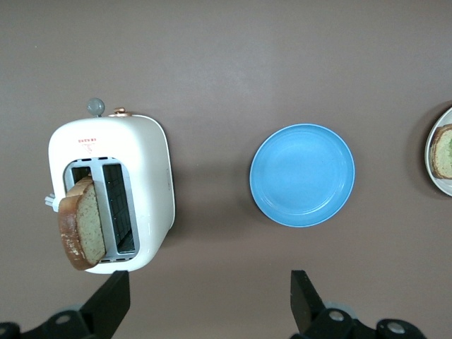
- estimated width of the blue plate at column 301, row 176: 20 centimetres
- the slice at column 79, row 219 end-to-end length: 10 centimetres
- greater camera distance (the blue plate at column 301, row 176, the slice at column 79, row 219): the blue plate
